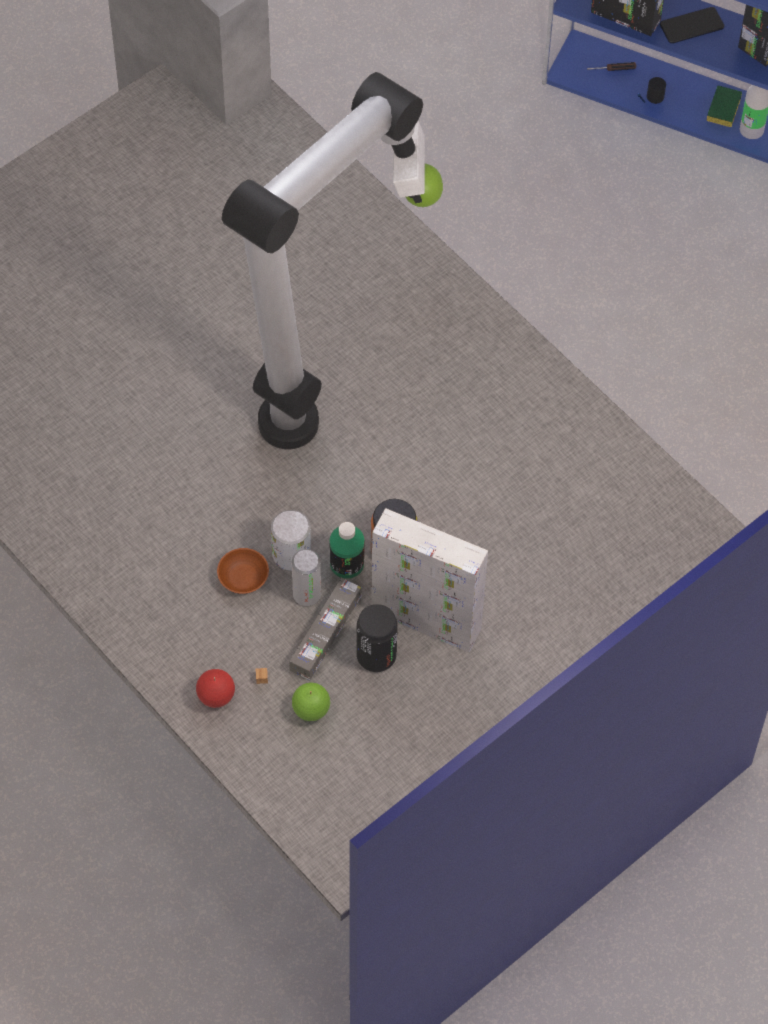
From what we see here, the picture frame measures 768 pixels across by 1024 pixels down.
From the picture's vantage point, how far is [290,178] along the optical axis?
15.682 feet

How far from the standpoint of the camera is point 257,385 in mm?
5268

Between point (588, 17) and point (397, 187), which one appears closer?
point (397, 187)

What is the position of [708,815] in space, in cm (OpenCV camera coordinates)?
(69.3, 64.8, 592.5)

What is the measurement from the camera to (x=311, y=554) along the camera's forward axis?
5112 mm

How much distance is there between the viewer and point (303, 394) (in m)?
5.242

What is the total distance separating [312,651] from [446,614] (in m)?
0.259

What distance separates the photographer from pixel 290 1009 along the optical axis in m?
5.701

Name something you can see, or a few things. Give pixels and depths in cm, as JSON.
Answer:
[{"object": "jar", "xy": [376, 638], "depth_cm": 502.5}, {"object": "box", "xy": [325, 629], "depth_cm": 514.2}]

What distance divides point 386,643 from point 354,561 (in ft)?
0.700

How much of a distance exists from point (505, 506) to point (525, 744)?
2.302 feet

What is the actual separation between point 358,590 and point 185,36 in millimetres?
1267

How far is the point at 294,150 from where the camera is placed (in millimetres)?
5739

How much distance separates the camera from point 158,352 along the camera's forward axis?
18.008 ft

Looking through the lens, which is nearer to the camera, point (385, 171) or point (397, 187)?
point (397, 187)

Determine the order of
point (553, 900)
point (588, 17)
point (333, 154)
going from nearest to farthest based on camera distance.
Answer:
point (333, 154)
point (553, 900)
point (588, 17)

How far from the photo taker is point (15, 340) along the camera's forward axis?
5499mm

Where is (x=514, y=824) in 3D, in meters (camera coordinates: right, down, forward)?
(0.237, 0.568, 5.046)
